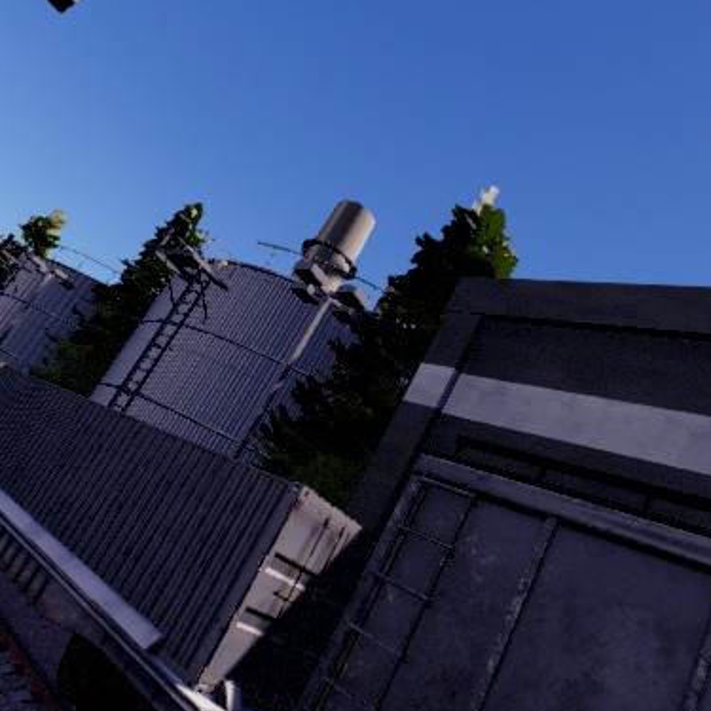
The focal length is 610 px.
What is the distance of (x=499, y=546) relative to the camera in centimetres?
539

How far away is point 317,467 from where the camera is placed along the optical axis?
15990 millimetres

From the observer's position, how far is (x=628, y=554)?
481cm

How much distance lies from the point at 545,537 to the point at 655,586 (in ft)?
2.94

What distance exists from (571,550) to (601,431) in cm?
652

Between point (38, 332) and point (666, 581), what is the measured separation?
36740 millimetres

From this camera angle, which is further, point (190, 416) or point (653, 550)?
point (190, 416)

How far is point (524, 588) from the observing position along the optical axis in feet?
16.5

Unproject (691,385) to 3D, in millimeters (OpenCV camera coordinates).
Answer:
(5761, 561, 10662)

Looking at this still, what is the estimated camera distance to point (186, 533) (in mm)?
8272

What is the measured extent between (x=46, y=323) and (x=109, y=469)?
28500 millimetres

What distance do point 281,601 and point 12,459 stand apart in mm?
8126

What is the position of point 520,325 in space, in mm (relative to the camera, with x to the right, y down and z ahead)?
(3562, -614, 13400)

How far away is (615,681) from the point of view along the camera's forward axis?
4355mm

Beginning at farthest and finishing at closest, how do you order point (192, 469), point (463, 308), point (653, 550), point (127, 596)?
point (463, 308) > point (192, 469) > point (127, 596) > point (653, 550)

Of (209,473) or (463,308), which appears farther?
(463,308)

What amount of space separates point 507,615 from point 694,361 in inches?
308

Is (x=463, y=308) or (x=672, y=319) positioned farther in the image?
(x=463, y=308)

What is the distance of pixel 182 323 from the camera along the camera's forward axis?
22322 mm

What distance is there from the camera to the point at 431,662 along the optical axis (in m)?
5.10

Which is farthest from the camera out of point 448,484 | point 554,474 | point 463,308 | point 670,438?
point 463,308

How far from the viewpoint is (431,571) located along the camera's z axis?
5589mm

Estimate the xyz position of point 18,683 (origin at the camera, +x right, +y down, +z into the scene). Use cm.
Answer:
(-479, 466, 815)
